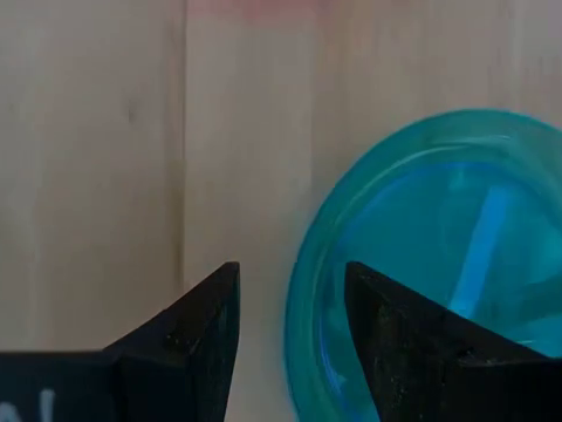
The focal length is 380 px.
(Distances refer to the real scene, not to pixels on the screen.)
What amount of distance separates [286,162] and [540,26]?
144 millimetres

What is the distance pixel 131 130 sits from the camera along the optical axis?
13.2 cm

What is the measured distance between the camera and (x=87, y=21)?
12.7 cm

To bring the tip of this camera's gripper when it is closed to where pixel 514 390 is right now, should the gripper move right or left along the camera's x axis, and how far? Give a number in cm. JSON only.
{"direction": "right", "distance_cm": 2.3}

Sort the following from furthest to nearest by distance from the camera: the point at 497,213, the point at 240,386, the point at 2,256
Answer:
the point at 497,213, the point at 240,386, the point at 2,256

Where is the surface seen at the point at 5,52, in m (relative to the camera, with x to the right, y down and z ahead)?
(-0.091, -0.052, 0.120)

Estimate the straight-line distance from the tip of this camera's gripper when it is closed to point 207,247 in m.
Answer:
0.045

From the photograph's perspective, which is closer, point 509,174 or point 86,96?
point 86,96

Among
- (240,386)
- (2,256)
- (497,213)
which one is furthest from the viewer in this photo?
(497,213)

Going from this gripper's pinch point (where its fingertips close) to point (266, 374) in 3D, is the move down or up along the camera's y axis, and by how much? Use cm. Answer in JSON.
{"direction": "down", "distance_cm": 4.4}

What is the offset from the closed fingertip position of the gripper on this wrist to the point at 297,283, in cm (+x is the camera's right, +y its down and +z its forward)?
(0.2, 0.8, 4.0)

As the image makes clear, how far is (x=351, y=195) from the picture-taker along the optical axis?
0.508ft

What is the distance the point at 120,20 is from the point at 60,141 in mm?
47

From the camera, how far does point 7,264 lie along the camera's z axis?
121 mm

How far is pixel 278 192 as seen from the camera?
0.149 m

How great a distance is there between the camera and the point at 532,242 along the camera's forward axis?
0.172 meters

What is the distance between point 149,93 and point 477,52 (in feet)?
0.475

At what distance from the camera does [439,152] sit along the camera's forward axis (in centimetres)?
16.3

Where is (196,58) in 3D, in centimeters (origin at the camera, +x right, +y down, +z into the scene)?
(-3.1, -5.6, 13.8)

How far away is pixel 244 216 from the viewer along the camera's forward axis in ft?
0.475

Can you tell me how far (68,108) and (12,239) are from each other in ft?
0.157

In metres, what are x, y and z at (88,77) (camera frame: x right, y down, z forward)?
(-0.066, -0.046, 0.127)

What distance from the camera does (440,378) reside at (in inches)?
2.39

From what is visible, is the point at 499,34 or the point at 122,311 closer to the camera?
the point at 122,311

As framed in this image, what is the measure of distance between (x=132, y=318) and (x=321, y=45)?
0.127m

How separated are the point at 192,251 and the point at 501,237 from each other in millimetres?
132
